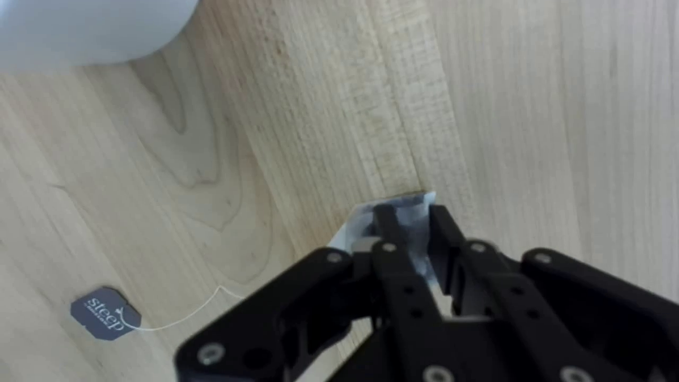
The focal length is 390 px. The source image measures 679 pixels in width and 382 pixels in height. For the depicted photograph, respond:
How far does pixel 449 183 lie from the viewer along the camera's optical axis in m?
0.169

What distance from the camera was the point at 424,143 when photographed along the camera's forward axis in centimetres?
16.3

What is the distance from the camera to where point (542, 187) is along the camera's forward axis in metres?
0.170

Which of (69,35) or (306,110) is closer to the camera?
(69,35)

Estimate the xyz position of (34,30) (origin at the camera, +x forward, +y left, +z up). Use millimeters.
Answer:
(74, 58, 31)

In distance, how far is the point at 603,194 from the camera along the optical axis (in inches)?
6.73

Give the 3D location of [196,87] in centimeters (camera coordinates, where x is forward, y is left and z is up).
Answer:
(15.5, 5.8, 4.2)

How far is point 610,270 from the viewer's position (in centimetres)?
18.5

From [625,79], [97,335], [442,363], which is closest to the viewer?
[442,363]

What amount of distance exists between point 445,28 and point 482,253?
3.35 inches

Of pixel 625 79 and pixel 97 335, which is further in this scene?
pixel 97 335

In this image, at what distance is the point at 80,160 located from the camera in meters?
0.166

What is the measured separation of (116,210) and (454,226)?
0.146 m

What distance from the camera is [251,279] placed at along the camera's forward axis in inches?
7.32

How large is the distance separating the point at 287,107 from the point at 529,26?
98 mm

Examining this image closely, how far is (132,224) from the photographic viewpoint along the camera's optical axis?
0.176 meters

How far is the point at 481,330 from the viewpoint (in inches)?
3.67

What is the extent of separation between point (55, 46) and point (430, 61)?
0.119 metres

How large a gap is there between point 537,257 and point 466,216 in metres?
0.054

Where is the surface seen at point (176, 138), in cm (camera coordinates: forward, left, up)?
(16.2, 6.9, 2.2)

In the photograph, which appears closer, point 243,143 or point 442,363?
point 442,363

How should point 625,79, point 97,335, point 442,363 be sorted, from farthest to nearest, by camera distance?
1. point 97,335
2. point 625,79
3. point 442,363

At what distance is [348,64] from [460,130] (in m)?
0.053
